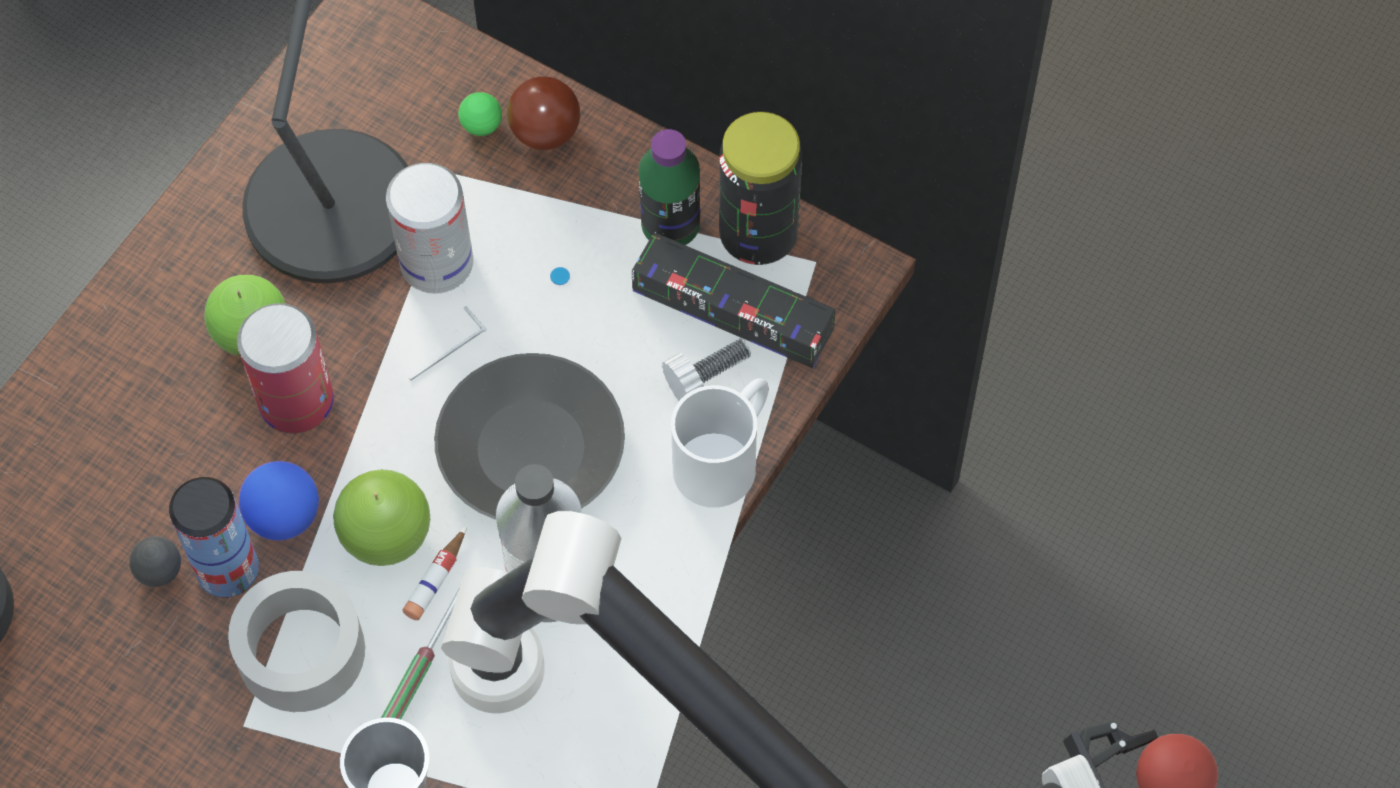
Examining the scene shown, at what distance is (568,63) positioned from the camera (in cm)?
285.6

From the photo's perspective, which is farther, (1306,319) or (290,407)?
(1306,319)

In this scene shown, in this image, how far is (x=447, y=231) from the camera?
7.485 ft

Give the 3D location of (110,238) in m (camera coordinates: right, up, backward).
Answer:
(-0.744, 0.196, -3.352)

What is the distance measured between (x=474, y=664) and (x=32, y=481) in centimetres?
45.6

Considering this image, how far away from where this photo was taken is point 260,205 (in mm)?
2394

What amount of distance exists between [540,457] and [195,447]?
0.985 ft

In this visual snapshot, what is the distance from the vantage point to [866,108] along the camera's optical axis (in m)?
2.592

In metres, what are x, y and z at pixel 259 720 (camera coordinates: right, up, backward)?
(-0.363, -0.269, -2.189)

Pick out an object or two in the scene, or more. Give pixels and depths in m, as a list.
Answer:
- bolt [703, 370]: 2.298 m
- ball [543, 113]: 2.386 m

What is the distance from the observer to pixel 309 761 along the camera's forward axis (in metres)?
2.174

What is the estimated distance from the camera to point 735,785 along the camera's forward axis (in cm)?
302.1

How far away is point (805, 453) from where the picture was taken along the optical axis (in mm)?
3211

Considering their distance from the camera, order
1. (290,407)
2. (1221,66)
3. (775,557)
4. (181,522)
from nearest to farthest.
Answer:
(181,522), (290,407), (775,557), (1221,66)

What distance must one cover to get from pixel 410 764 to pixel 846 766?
0.968m

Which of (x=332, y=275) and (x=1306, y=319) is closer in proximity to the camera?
(x=332, y=275)

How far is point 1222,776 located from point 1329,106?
0.931 metres

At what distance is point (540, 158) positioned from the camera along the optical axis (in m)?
2.436
